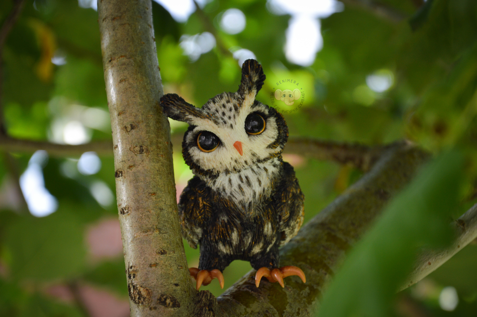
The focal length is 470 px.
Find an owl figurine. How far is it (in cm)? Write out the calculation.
Position in the image: (236, 181)
Opposite edges: (244, 63), (257, 286)
Apparent size = sqrt((257 - 244)**2 + (286 - 63)**2) = 223 px
Real size ~ 10.8 cm
Depth = focal length * real size / apparent size = 470 * 10.8 / 223 = 22.8 cm
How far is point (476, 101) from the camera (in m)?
0.249
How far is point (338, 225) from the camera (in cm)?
29.9
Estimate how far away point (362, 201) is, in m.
0.323
